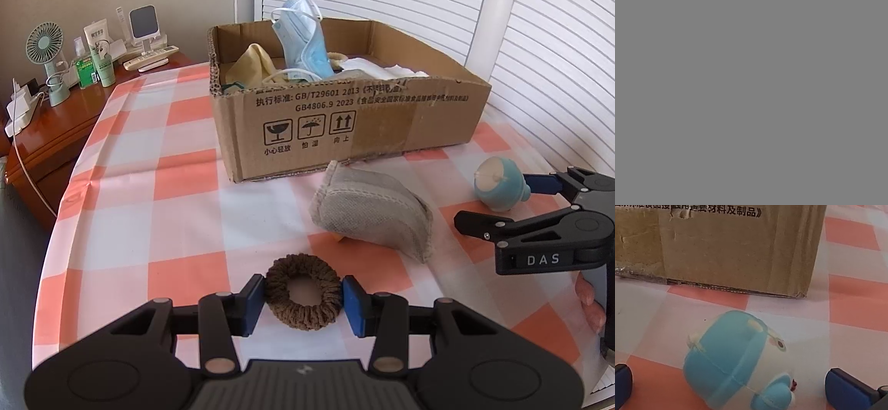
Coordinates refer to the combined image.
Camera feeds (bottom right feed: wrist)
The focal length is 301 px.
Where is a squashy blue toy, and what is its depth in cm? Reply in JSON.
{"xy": [740, 370], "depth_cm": 11.5}
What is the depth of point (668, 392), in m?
0.148
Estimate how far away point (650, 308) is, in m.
0.194
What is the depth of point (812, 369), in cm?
15.9
